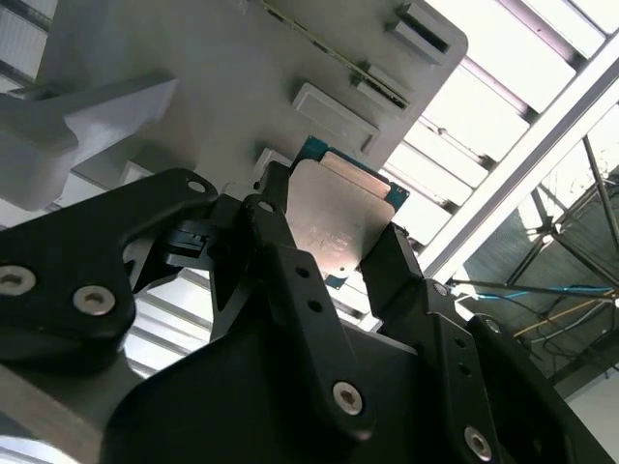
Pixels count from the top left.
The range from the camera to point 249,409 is 6 centimeters.
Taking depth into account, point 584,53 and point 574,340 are 155 centimeters apart.
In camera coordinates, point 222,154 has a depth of 26 centimeters.
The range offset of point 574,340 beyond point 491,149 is 117 centimeters.
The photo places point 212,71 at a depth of 24 centimeters.
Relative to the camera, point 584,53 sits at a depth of 24 centimeters.
